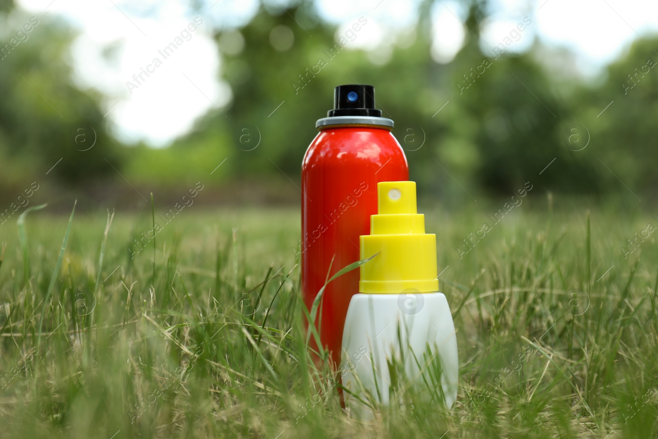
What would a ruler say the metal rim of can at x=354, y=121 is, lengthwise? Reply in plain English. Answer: 36mm or so.
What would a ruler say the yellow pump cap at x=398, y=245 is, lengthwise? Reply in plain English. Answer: 48mm or so.
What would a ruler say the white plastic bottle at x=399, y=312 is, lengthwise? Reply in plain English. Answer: 94mm or so.
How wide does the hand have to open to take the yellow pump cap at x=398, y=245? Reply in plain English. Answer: It measures about 32mm.
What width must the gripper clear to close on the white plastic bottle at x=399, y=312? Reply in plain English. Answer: Maybe 43mm.
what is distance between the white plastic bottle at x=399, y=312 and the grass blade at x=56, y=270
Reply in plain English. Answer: I'd say 151mm.
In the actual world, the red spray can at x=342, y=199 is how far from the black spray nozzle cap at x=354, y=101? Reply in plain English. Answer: The distance is about 48mm.
